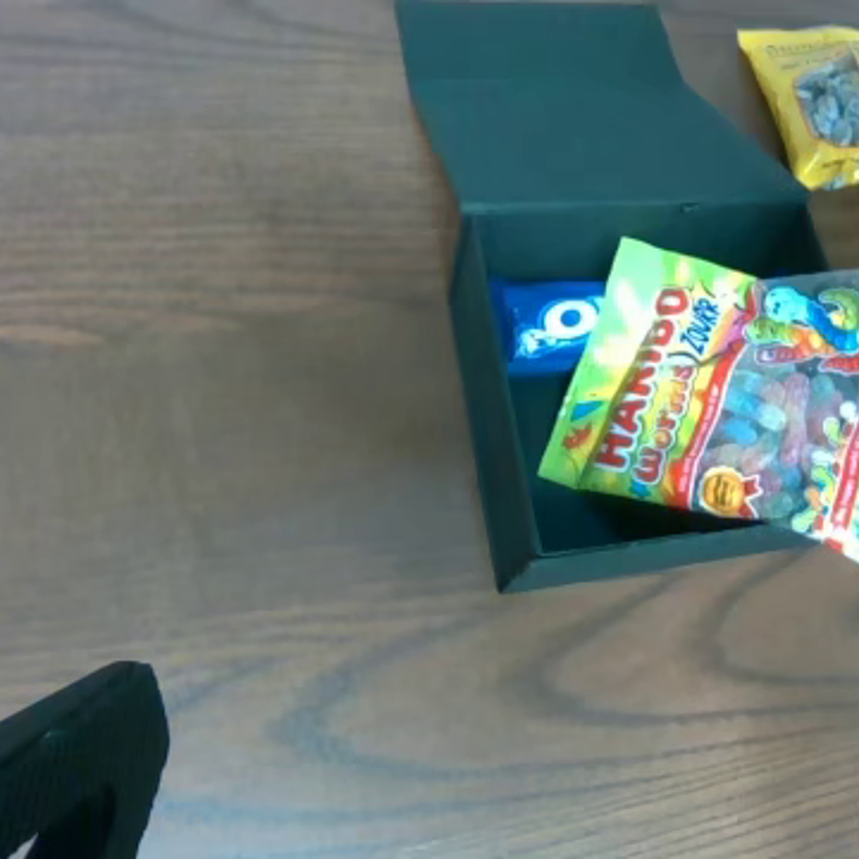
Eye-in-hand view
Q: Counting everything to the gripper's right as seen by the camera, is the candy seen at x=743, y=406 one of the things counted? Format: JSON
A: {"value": "yes"}
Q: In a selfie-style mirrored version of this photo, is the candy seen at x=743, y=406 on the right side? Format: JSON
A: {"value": "no"}
